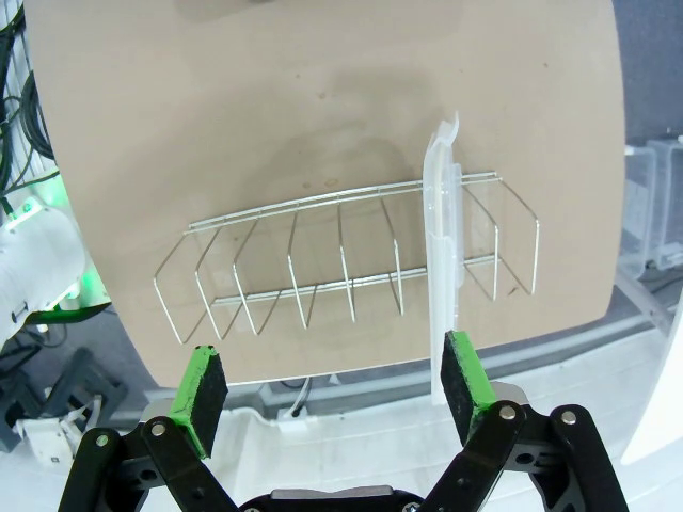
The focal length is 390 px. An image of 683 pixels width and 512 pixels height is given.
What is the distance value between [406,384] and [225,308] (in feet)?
4.579

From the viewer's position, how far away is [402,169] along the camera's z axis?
13.44 inches

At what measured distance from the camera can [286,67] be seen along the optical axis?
301 millimetres

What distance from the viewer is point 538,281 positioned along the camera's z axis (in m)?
0.393

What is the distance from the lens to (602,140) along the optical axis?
319mm

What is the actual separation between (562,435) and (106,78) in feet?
1.370

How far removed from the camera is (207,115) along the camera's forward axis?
31.8cm

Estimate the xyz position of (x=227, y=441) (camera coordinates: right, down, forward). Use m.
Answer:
(-0.469, 0.729, 1.450)

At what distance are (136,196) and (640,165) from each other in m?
1.517

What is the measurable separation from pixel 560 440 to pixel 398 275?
0.955 ft

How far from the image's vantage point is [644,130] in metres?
1.109

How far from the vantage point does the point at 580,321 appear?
418mm

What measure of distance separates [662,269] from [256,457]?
187.9cm

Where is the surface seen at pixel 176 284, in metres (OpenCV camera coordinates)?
(-0.177, 0.021, 0.394)

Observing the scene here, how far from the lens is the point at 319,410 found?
164.3cm

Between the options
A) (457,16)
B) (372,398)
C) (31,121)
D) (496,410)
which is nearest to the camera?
(496,410)

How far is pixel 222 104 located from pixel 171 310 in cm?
23.3

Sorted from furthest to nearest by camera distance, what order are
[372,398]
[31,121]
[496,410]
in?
[372,398] → [31,121] → [496,410]

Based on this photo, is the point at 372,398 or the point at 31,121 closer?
the point at 31,121

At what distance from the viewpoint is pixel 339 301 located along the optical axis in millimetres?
403

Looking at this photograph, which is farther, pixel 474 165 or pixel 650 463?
pixel 650 463

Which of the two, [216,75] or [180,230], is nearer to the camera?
[216,75]

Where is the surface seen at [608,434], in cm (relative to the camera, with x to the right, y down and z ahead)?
(102.7, 65.2, 113.9)
